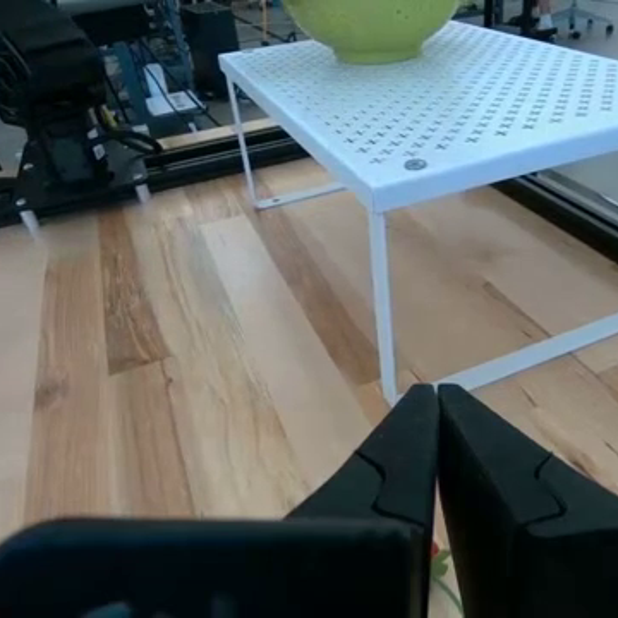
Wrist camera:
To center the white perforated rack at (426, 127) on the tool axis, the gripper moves 9 mm right and 43 mm up.
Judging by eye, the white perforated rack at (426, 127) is 278 mm from the camera.
